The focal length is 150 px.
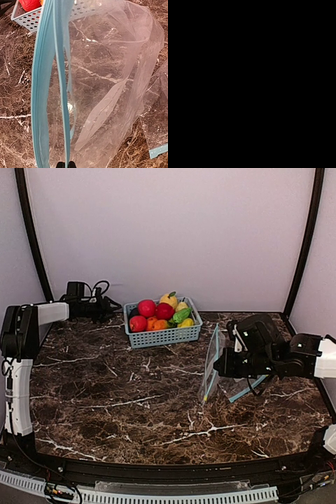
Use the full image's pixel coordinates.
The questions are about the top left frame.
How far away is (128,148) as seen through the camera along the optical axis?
23.4 centimetres

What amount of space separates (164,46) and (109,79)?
0.436 feet

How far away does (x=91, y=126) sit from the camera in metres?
0.248

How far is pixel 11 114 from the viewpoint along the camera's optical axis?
34.3cm

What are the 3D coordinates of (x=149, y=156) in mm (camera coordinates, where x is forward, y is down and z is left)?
(216, 118, -115)

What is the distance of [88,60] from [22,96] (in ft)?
0.606

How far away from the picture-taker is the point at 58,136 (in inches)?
10.93

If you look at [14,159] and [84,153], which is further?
[14,159]

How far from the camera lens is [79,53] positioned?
0.299 meters

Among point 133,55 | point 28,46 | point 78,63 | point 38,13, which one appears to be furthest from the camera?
point 28,46

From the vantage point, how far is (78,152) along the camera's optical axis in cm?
24.1

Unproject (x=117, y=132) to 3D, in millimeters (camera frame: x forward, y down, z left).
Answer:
(241, 81, -59)

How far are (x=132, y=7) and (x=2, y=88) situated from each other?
40.1 centimetres

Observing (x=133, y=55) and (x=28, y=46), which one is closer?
(x=133, y=55)

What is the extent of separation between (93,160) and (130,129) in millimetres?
83

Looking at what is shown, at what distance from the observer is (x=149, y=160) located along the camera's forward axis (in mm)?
214

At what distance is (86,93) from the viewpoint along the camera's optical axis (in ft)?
0.894
